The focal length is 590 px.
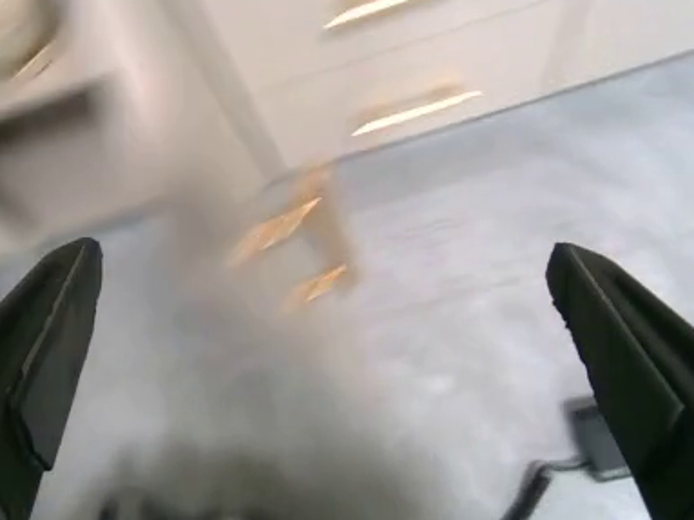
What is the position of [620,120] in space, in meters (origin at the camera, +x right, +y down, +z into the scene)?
(0.427, -0.219, 0.984)

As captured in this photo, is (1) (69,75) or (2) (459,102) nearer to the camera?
(1) (69,75)

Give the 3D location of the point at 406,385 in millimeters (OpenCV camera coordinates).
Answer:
(85, 184, 880)

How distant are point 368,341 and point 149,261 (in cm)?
40.4

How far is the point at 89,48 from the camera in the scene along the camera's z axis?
565 millimetres

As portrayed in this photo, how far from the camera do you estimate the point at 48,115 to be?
63.3 centimetres

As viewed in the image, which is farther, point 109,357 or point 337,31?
point 109,357

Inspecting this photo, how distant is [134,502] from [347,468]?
1.086ft

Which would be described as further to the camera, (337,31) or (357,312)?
(357,312)

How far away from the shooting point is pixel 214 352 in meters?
0.93

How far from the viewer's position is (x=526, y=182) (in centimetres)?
97.0

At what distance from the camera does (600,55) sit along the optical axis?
83.8cm

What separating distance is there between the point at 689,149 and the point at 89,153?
87.8cm

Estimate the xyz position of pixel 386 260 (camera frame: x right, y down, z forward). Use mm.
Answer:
(60, 0, 955)

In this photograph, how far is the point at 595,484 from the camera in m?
0.80

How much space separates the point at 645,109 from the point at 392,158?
1.312ft

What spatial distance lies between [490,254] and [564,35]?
32.4 cm

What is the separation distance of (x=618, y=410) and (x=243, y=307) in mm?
882

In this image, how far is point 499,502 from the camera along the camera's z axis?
809 mm

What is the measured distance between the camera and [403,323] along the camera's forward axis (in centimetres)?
92.2

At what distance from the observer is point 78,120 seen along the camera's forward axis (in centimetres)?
66.0
